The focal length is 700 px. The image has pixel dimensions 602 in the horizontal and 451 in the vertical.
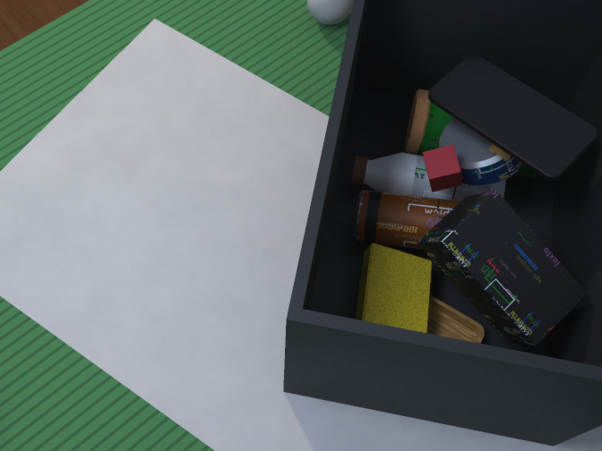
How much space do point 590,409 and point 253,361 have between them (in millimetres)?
309

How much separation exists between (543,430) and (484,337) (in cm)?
11.4

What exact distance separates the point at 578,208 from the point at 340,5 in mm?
366

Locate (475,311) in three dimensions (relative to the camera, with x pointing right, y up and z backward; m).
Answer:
(0.178, -0.088, -0.710)

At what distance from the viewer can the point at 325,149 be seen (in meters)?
0.534

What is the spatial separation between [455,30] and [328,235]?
0.819 feet

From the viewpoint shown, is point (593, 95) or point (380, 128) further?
point (380, 128)

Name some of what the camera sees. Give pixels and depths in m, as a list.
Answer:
- phone [513,116]: 0.621 m
- block [442,168]: 0.636 m
- box [503,268]: 0.589 m
- sponge [393,288]: 0.661 m

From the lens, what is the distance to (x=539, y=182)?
780 millimetres

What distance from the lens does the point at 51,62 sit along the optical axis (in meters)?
0.836

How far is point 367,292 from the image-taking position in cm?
65.0

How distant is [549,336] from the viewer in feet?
2.289

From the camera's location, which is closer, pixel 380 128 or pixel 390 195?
pixel 390 195

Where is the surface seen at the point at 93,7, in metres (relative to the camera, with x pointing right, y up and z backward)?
(-0.261, 0.275, -0.876)

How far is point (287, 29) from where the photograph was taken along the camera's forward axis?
87.0cm

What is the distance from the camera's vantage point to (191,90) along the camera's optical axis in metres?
0.824

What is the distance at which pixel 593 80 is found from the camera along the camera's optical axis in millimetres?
710
